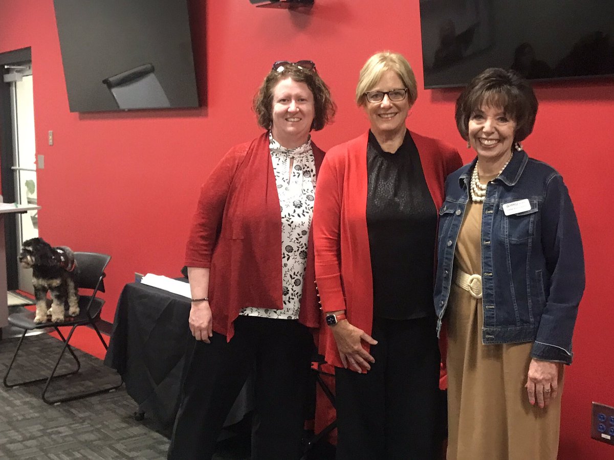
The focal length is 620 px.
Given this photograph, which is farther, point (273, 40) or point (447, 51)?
point (273, 40)

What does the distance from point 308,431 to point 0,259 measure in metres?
2.66

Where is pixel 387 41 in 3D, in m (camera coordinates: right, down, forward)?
(0.35, -0.81, 2.69)

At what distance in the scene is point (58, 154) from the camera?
5.14 metres

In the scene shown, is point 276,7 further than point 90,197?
No

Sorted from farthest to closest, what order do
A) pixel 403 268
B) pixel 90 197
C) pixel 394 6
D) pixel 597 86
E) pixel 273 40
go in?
pixel 90 197 → pixel 273 40 → pixel 394 6 → pixel 597 86 → pixel 403 268

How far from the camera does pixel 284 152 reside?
6.62 feet

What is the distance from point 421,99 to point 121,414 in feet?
7.12

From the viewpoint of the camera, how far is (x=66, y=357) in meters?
4.15

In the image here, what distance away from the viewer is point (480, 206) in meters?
1.65

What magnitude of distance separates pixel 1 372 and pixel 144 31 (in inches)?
89.5

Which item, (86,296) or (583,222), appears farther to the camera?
(86,296)

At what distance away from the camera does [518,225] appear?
1.56m

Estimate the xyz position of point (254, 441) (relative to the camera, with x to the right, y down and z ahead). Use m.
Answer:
(-0.18, 0.71, 2.09)

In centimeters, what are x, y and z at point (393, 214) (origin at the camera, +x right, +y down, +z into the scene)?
(24, -4, 173)

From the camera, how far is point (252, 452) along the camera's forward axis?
6.90 ft

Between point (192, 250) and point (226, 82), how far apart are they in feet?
5.80

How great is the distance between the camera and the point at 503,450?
65.6 inches

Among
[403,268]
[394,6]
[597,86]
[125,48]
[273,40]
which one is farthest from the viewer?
[125,48]

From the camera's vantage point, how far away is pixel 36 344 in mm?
4426

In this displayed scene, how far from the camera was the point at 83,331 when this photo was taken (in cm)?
471

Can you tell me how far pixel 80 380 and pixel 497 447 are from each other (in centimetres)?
280

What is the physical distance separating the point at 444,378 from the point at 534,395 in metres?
0.44
